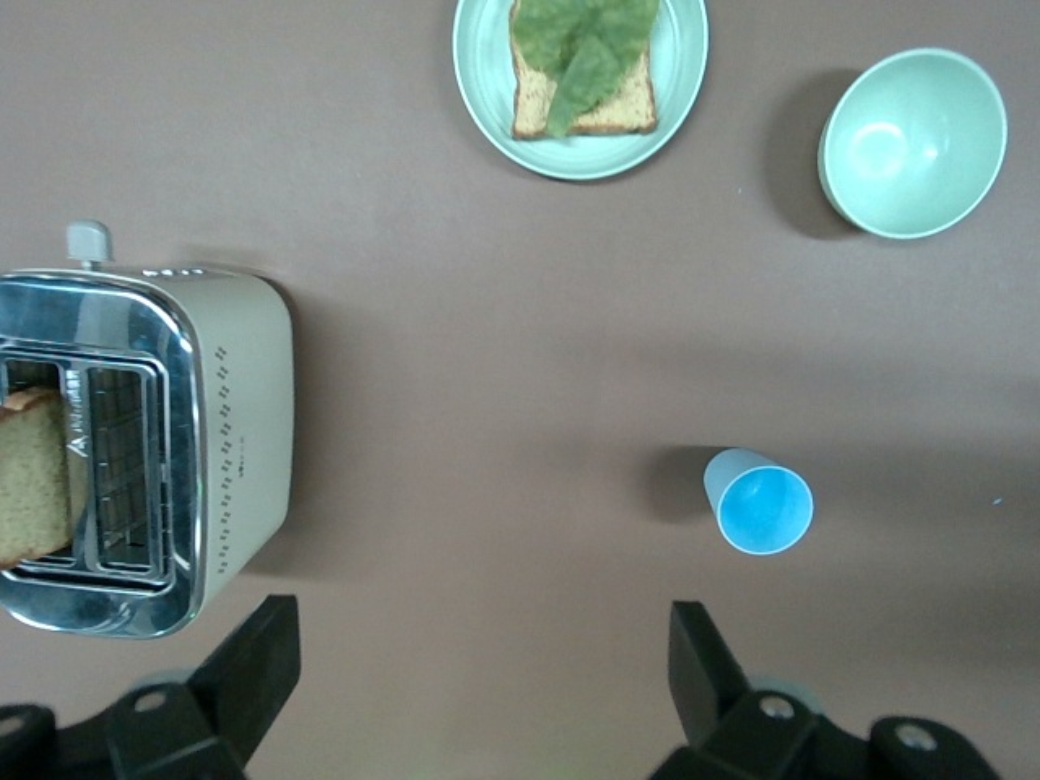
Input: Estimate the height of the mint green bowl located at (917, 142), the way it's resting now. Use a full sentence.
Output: As it sits, the mint green bowl located at (917, 142) is 0.048 metres tall.
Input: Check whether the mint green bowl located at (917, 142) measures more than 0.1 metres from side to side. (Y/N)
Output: Y.
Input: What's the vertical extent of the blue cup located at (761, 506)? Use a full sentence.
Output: The blue cup located at (761, 506) stands 0.077 metres high.
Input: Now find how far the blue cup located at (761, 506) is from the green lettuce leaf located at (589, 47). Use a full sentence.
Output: The direct distance between the green lettuce leaf located at (589, 47) and the blue cup located at (761, 506) works out to 0.404 metres.
